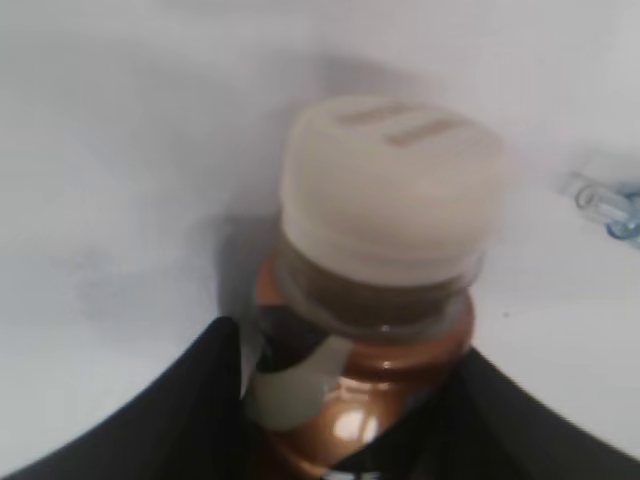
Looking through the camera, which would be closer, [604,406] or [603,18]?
[603,18]

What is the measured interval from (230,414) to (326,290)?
4.1cm

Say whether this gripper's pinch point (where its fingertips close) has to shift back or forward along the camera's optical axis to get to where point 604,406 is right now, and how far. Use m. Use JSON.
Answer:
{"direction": "forward", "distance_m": 0.026}

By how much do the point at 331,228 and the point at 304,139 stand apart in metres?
0.018

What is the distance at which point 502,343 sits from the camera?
12.9 centimetres

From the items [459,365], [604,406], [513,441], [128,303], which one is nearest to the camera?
[513,441]

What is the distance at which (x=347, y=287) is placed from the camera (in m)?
0.084

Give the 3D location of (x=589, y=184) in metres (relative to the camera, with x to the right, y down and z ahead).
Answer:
(0.056, -0.008, 0.103)

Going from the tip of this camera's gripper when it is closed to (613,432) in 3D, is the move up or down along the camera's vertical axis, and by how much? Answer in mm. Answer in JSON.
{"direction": "down", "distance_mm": 33}

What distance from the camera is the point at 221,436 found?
0.099 m

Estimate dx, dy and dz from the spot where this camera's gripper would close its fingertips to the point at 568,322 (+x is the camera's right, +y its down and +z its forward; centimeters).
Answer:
(6.1, -0.7, 0.6)

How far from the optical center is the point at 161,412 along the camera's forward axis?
0.078 meters

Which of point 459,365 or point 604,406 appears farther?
point 604,406

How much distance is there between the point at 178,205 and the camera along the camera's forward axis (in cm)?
10.1

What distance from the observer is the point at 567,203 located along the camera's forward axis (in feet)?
0.347

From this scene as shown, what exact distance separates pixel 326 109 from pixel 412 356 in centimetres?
4.6

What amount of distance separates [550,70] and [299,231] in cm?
5.4

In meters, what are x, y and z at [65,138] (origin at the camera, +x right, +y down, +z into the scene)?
(-0.047, -0.016, 0.092)

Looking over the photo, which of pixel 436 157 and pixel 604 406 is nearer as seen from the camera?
pixel 436 157

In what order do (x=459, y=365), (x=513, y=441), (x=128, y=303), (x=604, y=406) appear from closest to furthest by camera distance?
(x=513, y=441) → (x=459, y=365) → (x=128, y=303) → (x=604, y=406)

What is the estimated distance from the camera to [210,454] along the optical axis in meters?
0.092

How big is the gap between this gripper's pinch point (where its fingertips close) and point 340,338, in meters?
0.042

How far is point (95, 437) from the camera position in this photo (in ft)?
0.234

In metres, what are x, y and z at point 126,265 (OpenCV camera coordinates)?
(-0.043, 0.009, 0.109)

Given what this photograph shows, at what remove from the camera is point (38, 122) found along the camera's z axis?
9.0 cm

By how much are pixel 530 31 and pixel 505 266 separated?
5.2 centimetres

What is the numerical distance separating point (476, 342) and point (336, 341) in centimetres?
6.2
